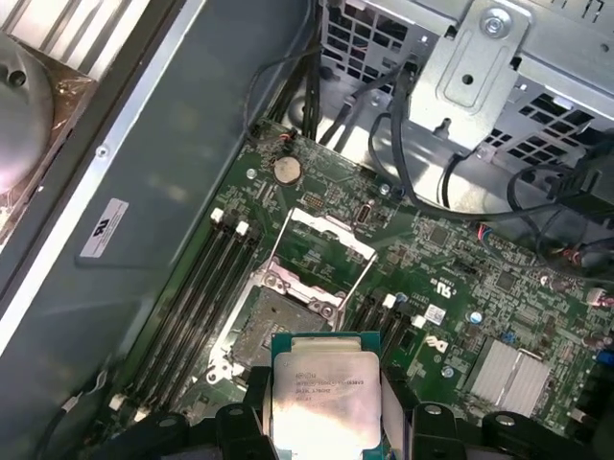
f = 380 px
Operator: Would you say point [150, 177] or the green mobo seen at [460, 279] is farther from the camera?
a: the green mobo seen at [460, 279] b: point [150, 177]
Robot: a
Operator: Quick one: depth of the cpu cover seen at [332, 231]?
a: 17.7 inches b: 11.2 inches
Robot: b
Operator: From this vantage point, how far off is point [476, 372]?
a: 10.5 inches b: 2.4 inches c: 5.0 inches
Robot: a
Operator: What's the depth of point [78, 240] in this frame?
a: 6.3 inches b: 2.4 inches c: 3.9 inches d: 1.5 inches
Robot: a
